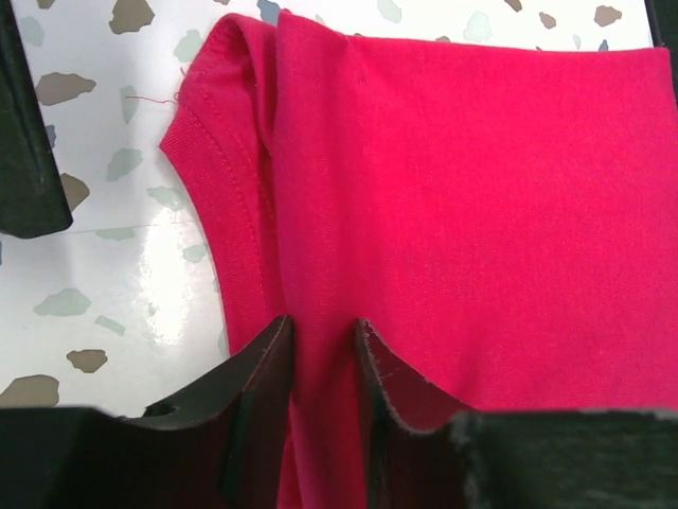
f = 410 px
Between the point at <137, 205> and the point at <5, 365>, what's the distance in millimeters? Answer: 69
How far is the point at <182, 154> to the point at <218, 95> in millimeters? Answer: 26
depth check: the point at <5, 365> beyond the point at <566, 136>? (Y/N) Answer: N.
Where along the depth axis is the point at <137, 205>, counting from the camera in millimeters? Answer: 155
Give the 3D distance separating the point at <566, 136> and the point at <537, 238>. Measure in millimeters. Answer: 48
